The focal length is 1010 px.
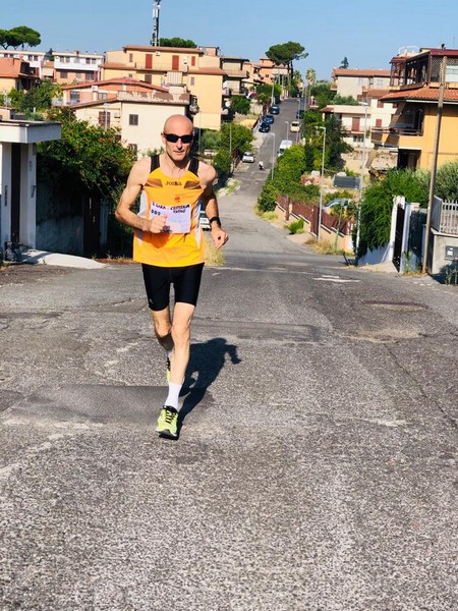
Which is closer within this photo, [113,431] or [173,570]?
[173,570]

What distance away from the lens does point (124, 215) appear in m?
6.41

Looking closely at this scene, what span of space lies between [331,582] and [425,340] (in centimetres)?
630

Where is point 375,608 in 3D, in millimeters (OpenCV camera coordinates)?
(541, 1121, 3738)

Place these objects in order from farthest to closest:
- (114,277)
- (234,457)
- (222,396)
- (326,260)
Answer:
(326,260) → (114,277) → (222,396) → (234,457)

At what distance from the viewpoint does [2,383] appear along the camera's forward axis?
23.5 feet

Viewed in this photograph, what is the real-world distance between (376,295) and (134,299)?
375 cm

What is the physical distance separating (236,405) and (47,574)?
10.1 feet

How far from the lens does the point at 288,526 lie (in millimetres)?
4547

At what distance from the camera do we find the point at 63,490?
16.0 ft

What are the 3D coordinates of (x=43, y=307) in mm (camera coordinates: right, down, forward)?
(-2082, 17, 11312)

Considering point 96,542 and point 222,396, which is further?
point 222,396

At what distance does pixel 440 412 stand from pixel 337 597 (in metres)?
3.23

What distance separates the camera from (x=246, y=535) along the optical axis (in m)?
4.42

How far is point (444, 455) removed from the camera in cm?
583

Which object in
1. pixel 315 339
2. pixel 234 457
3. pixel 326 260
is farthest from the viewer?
pixel 326 260

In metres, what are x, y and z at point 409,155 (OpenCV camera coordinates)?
(11.94, -9.92, 66.69)

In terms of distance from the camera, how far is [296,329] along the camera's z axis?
10414 millimetres

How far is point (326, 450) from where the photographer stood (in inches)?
229

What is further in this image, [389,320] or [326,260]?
[326,260]

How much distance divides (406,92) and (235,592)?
65.7 meters

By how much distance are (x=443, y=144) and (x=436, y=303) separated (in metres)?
54.0

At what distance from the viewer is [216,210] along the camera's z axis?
670 centimetres
